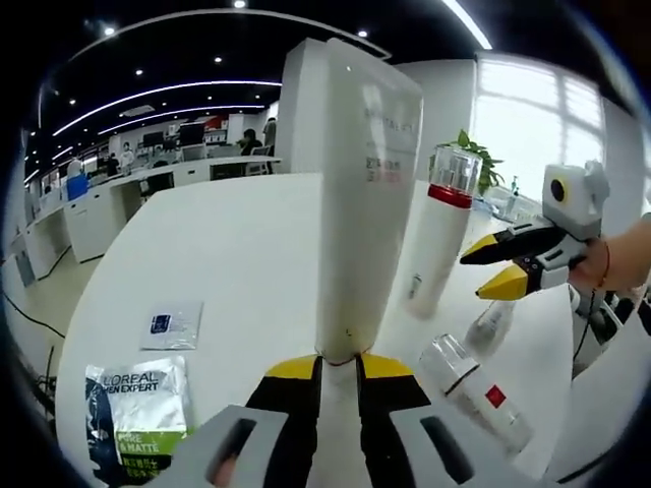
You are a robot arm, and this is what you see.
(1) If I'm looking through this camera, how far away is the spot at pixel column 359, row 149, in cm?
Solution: Approximately 6.3 centimetres.
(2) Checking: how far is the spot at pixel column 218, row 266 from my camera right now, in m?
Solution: Roughly 0.244 metres from the viewpoint.
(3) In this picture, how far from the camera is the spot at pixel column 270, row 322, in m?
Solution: Roughly 0.181 metres.
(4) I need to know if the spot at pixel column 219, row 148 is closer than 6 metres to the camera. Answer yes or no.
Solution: yes
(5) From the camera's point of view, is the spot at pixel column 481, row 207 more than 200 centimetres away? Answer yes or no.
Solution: no
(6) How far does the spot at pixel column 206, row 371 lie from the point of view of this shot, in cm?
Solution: Roughly 12.4 centimetres.
